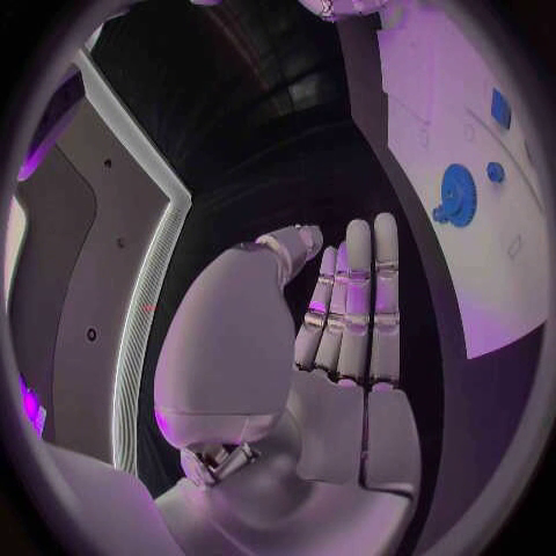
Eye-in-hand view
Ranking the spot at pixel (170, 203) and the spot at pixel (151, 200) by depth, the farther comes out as the spot at pixel (170, 203).
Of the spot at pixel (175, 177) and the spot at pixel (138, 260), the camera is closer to the spot at pixel (138, 260).
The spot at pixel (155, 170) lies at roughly 4.6 feet from the camera.
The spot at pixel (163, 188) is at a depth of 5.0 feet.
